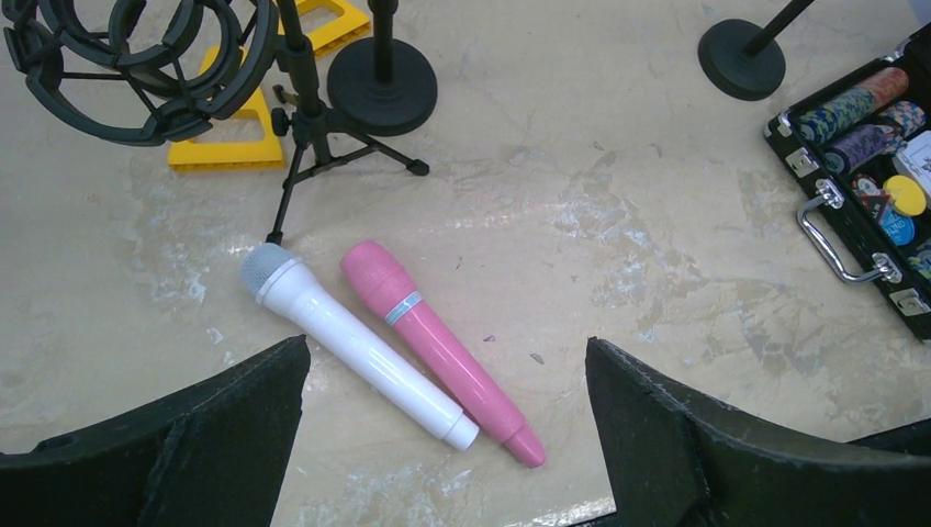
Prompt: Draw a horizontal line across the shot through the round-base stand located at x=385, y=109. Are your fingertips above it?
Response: no

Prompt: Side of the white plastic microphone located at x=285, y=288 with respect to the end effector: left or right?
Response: left

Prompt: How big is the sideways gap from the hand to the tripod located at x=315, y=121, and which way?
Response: 11 centimetres to the left

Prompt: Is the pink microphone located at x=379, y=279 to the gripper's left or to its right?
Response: left

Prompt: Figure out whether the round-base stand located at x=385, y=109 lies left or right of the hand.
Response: left

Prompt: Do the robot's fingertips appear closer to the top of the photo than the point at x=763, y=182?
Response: no

